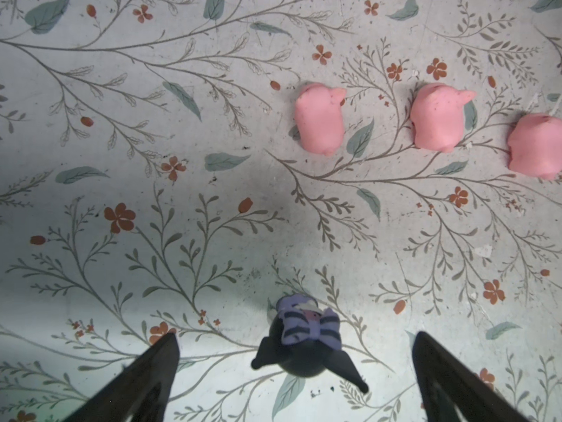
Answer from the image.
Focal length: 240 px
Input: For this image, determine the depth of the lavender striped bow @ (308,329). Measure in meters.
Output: Approximately 0.114 meters.
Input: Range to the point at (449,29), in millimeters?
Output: It's roughly 182 millimeters from the lens.
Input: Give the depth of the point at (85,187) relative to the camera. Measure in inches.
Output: Roughly 6.5 inches from the viewpoint.
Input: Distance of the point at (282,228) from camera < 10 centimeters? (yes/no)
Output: no
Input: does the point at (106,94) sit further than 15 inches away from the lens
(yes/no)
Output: no
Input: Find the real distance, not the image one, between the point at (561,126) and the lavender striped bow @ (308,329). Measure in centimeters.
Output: About 21.9 centimeters.
